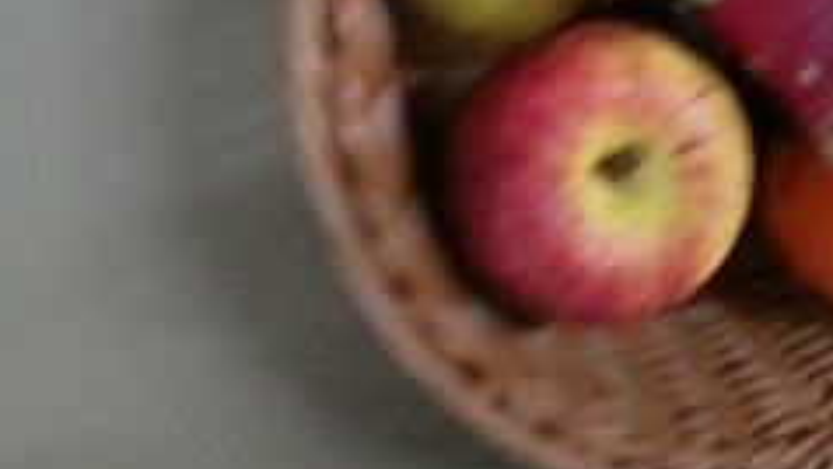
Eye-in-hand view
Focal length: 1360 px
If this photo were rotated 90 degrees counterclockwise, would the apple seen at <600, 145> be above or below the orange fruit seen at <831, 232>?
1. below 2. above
1.
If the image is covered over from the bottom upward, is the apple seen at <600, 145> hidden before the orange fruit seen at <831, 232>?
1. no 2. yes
1.
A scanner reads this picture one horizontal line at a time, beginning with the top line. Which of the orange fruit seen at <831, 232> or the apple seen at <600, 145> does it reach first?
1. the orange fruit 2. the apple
2.
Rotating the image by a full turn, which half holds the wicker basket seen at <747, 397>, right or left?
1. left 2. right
2.
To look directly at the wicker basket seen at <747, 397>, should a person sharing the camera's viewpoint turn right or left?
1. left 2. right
2.
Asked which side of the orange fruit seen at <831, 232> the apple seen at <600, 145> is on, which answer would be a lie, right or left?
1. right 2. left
1.
